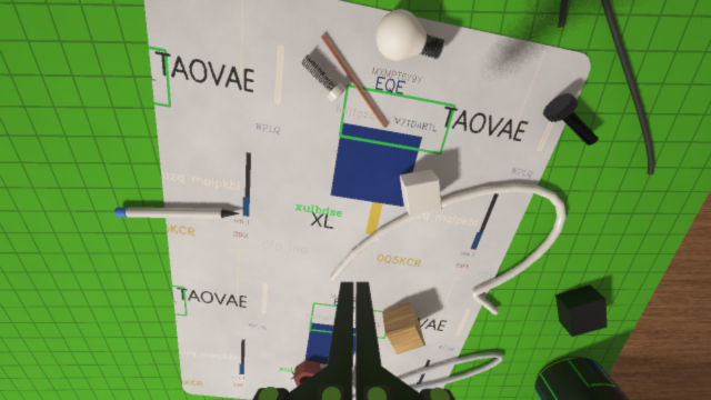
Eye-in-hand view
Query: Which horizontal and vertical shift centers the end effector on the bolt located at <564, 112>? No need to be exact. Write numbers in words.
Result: right one hundred thirty-eight millimetres, up sixty-two millimetres
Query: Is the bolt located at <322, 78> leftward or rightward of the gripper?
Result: left
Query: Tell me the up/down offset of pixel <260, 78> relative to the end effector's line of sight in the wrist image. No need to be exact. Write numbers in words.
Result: up eighty-three millimetres
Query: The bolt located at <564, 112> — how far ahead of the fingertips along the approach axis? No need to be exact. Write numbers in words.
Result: one hundred one millimetres
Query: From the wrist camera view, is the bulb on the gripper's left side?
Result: no
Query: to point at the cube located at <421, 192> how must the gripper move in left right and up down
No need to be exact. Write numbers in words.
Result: right forty-seven millimetres, up eight millimetres
